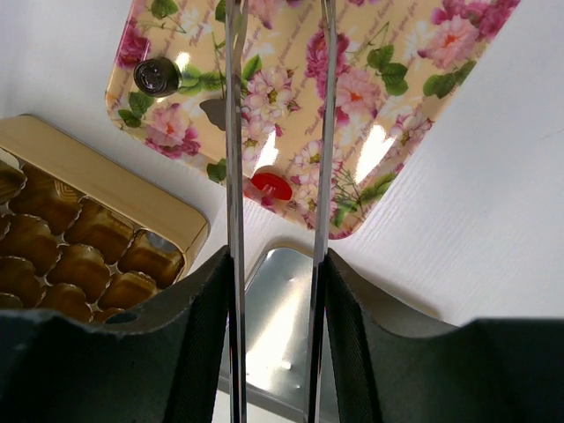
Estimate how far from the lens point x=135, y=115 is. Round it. 26 centimetres
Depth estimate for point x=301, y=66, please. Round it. 24 centimetres
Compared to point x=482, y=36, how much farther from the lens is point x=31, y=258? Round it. 5 centimetres
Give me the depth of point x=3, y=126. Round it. 23 centimetres
